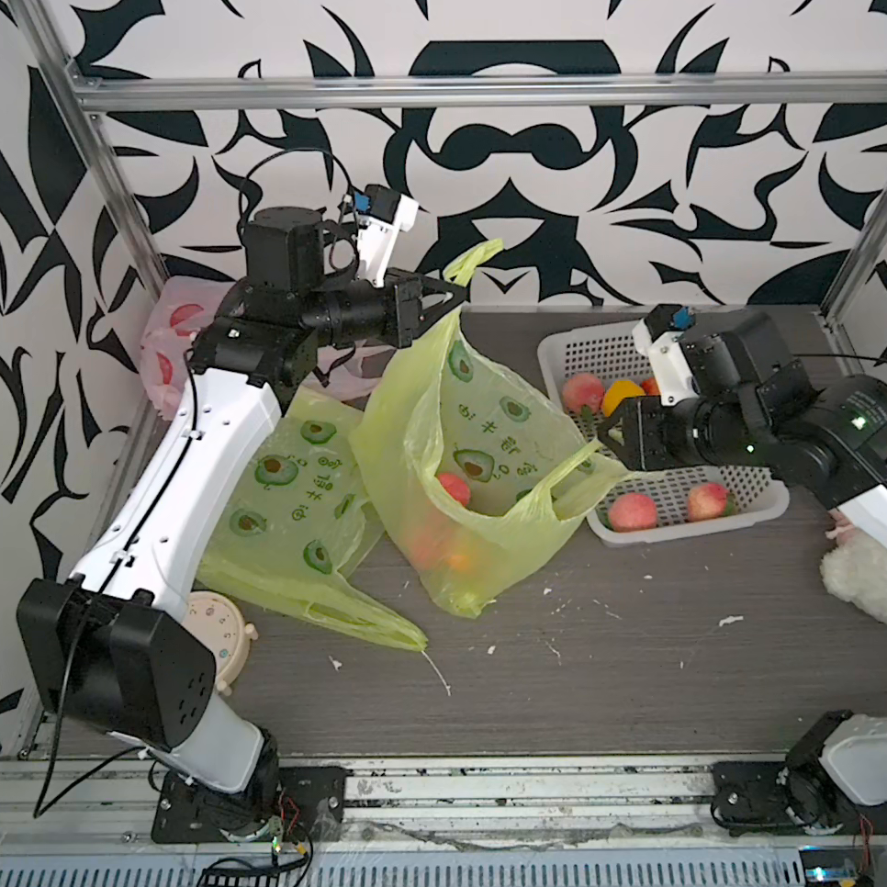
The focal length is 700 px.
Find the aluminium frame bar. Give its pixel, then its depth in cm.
(88, 88), 93.0 cm
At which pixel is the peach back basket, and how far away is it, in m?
(708, 499), 0.925 m
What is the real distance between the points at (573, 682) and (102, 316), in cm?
85.1
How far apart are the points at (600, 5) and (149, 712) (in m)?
0.89
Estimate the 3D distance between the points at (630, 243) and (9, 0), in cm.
91.5
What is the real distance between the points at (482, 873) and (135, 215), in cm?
101.3
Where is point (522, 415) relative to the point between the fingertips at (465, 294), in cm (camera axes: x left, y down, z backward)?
-6.1, 12.8, -5.1
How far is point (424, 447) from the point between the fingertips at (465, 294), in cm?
16.8
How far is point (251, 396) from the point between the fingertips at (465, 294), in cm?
27.6
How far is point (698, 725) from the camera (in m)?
0.81
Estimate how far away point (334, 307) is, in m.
0.63
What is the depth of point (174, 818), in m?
0.74
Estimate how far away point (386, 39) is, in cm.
91.3
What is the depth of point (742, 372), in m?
0.50
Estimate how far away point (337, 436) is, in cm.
103.1
